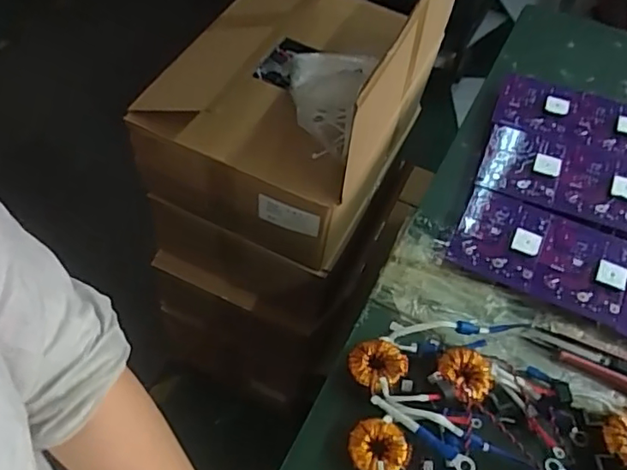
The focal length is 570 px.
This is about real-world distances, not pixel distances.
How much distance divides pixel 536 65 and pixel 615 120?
0.166m

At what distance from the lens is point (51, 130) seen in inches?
85.44

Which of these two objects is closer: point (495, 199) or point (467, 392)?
point (467, 392)

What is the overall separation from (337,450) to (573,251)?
375 mm

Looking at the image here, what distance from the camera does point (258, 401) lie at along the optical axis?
1.250 metres

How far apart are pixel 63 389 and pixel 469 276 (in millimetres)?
488

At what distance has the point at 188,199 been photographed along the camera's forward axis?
838 mm

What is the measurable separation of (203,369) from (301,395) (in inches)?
9.12

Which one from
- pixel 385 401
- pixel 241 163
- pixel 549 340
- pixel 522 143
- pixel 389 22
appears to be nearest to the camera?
pixel 385 401

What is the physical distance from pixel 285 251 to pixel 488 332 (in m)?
0.327

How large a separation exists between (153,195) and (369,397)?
49.0 cm

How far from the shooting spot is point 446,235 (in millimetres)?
736

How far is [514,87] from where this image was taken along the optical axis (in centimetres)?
90.0

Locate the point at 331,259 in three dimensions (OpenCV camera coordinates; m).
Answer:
(0.025, 0.037, 0.826)

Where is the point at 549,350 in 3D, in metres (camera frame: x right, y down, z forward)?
(0.264, 0.130, 0.648)

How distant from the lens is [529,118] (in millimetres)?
845

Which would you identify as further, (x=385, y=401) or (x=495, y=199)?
(x=495, y=199)

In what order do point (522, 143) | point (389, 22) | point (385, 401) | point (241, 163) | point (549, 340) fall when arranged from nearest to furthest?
point (385, 401) → point (549, 340) → point (241, 163) → point (522, 143) → point (389, 22)

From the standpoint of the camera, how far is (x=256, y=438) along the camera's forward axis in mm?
1309

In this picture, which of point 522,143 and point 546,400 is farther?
point 522,143

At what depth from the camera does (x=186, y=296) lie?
1.114 meters

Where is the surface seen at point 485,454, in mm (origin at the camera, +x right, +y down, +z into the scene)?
(172, 221, 572)

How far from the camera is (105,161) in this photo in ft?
7.424
